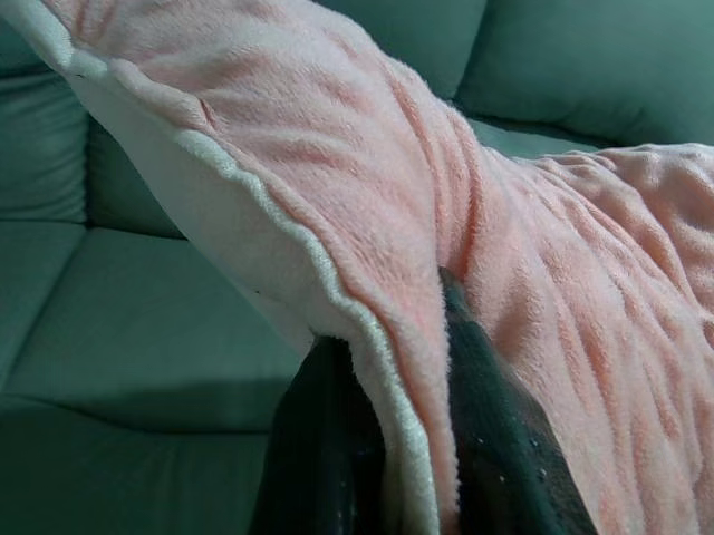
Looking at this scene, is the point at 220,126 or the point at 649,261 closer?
the point at 220,126

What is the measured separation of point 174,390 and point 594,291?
1.498 feet

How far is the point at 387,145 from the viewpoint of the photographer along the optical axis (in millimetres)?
94

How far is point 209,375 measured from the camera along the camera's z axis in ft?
1.64

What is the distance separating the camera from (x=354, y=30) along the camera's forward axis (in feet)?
0.37

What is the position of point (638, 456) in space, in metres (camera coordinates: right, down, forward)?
(0.063, 0.043, 0.104)

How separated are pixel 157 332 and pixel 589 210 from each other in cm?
48.3

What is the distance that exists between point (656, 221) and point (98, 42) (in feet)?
0.64

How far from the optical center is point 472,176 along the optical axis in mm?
114

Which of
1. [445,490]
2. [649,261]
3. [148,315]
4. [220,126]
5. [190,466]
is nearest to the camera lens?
[445,490]

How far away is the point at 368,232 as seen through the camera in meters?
0.07

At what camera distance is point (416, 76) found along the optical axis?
117 millimetres

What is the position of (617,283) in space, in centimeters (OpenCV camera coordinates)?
(7.5, 0.4, 13.6)

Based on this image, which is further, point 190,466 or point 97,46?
point 190,466

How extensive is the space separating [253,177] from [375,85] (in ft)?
0.15

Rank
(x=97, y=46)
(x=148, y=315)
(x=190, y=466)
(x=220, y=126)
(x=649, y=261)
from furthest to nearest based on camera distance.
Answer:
(x=148, y=315) → (x=190, y=466) → (x=649, y=261) → (x=97, y=46) → (x=220, y=126)

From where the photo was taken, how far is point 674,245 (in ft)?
0.57

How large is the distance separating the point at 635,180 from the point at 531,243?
0.10 metres

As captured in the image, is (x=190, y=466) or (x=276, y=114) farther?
(x=190, y=466)

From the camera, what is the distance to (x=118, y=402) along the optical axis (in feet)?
1.48

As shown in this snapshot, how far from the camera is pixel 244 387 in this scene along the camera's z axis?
0.50 m

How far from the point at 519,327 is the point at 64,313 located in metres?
0.56

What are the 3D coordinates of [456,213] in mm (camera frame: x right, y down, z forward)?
(22, -13, 108)
